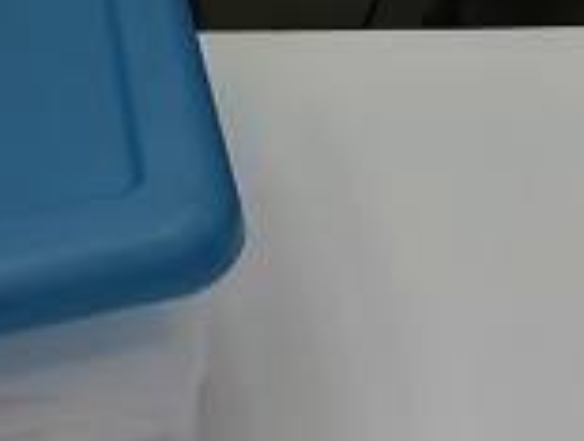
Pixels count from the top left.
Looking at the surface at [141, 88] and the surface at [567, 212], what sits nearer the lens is the surface at [141, 88].
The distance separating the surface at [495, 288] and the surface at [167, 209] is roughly 11.3 in.
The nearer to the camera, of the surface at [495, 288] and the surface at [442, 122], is the surface at [495, 288].
